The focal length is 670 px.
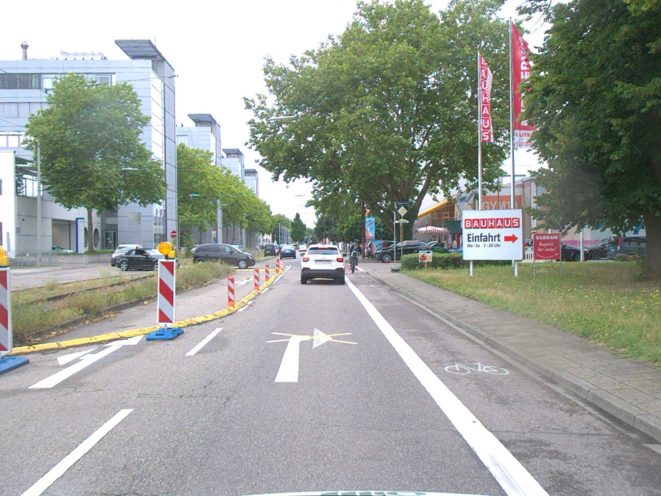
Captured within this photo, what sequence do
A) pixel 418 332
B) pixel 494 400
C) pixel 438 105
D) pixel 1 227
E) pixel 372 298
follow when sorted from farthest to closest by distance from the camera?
pixel 1 227 > pixel 438 105 > pixel 372 298 > pixel 418 332 > pixel 494 400

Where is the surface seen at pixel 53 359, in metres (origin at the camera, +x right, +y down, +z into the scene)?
(-3.93, 1.51, 9.52)

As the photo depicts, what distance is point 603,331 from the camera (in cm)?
976

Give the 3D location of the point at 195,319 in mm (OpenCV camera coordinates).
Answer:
(-2856, 1441, 14168)

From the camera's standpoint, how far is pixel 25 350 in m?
9.89

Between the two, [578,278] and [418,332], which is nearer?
[418,332]

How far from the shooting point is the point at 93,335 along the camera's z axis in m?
12.0

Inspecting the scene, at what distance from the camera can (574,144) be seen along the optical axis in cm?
2056

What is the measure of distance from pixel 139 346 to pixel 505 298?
331 inches

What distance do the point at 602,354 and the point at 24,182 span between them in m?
67.4

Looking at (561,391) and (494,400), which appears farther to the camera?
(561,391)

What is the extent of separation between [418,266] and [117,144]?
49216 millimetres

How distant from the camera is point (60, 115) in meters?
68.1

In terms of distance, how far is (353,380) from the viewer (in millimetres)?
7703

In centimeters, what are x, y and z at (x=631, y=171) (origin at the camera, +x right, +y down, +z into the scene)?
(985, -238, 2171)

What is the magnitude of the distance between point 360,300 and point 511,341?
8.71 meters

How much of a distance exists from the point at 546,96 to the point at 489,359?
69.6ft

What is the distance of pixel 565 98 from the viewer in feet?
76.9

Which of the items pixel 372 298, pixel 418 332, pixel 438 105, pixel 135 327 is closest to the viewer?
pixel 418 332

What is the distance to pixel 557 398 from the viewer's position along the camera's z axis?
6.79 m

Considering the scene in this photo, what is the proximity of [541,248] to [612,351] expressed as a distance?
18868 millimetres

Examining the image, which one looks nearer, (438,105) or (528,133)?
(528,133)

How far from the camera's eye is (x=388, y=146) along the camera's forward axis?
4842cm
